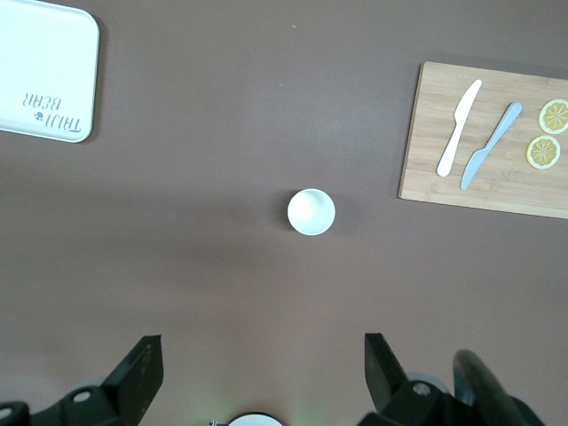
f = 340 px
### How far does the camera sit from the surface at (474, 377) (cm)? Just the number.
10.3

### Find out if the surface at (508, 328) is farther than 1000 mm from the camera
No

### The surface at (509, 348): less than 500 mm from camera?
No

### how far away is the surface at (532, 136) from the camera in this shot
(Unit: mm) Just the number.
604

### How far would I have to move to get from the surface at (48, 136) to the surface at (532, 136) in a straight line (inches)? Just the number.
33.8

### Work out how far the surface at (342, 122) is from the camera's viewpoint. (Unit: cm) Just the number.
61.0

